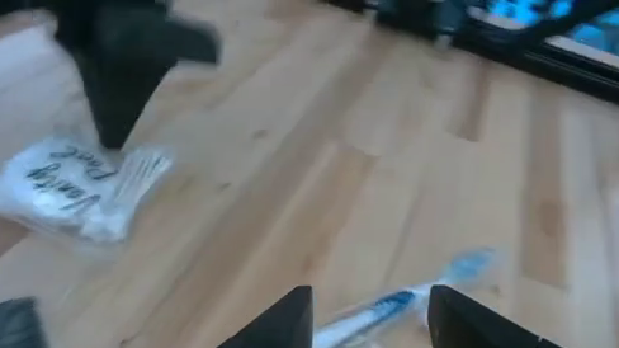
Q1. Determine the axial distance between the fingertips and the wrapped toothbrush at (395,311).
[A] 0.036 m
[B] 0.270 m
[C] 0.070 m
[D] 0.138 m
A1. D

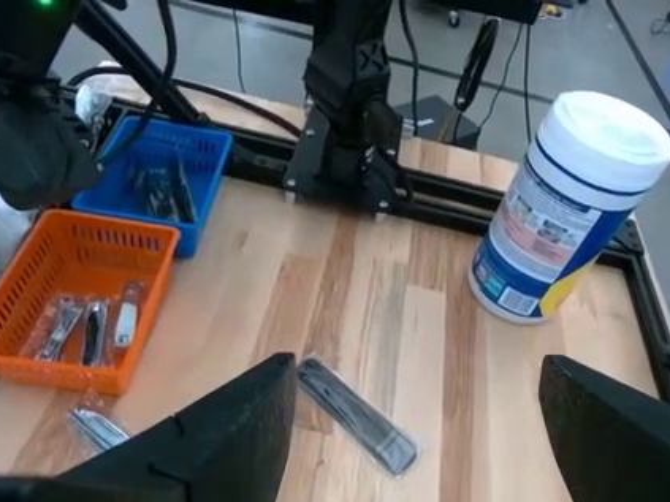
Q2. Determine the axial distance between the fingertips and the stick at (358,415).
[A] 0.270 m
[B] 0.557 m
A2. A

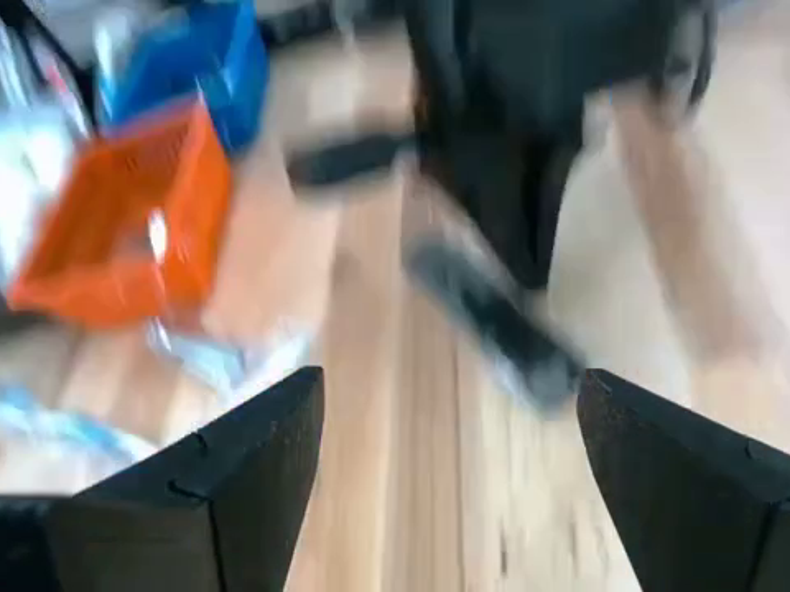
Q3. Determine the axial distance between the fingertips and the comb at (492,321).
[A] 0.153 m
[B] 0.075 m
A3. A

